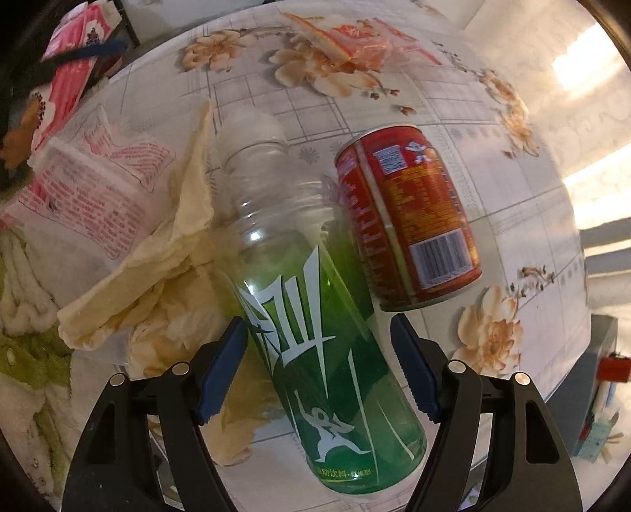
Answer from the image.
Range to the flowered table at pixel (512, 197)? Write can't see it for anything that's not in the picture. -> 0.173 m.
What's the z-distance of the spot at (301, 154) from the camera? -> 0.149 m.
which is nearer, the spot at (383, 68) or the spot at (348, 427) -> The spot at (348, 427).
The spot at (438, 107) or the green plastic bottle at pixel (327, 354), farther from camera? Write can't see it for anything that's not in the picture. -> The spot at (438, 107).
